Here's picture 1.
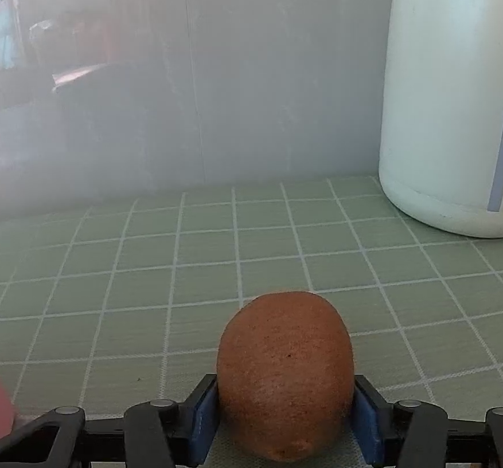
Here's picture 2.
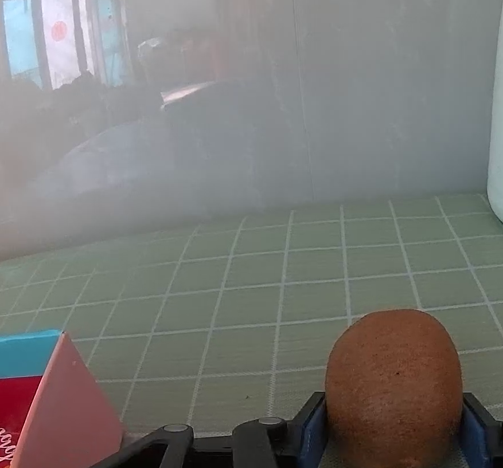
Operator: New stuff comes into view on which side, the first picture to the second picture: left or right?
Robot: left
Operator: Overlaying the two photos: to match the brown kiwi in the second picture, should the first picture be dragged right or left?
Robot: right
